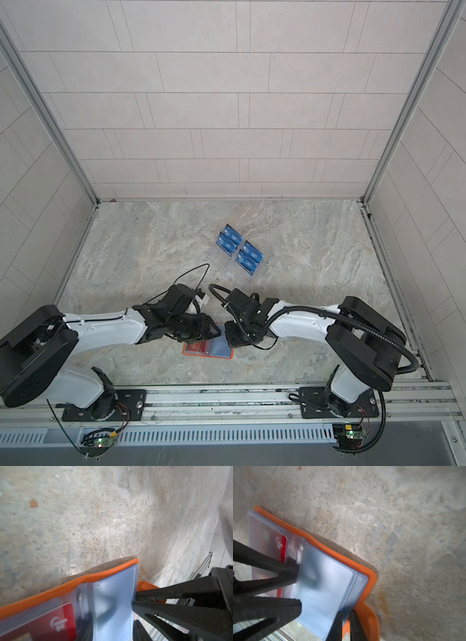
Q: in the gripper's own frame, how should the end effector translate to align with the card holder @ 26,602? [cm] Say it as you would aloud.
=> five centimetres to the left, four centimetres up
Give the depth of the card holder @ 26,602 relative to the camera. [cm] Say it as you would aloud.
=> six centimetres
